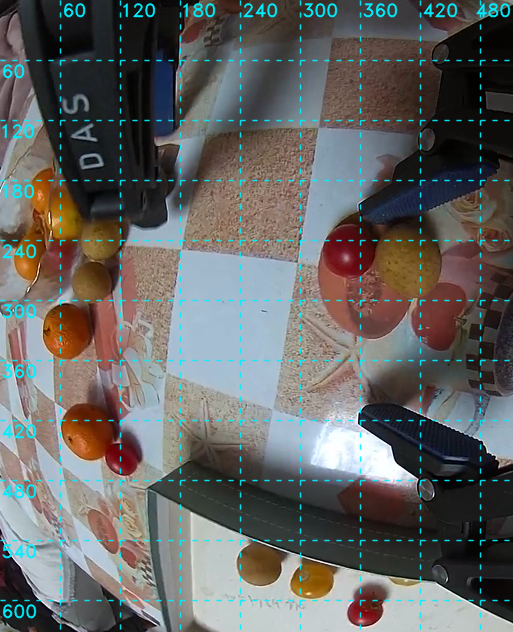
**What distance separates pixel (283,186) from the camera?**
Roughly 135 mm

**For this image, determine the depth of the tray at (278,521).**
Roughly 119 mm

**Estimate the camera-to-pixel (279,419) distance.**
Roughly 139 mm

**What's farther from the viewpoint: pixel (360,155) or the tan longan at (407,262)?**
Pixel (360,155)

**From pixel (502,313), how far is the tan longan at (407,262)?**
Roughly 50 mm

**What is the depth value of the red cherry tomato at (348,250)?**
Roughly 108 mm

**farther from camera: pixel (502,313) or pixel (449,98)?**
Pixel (502,313)

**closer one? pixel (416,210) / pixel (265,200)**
Pixel (416,210)

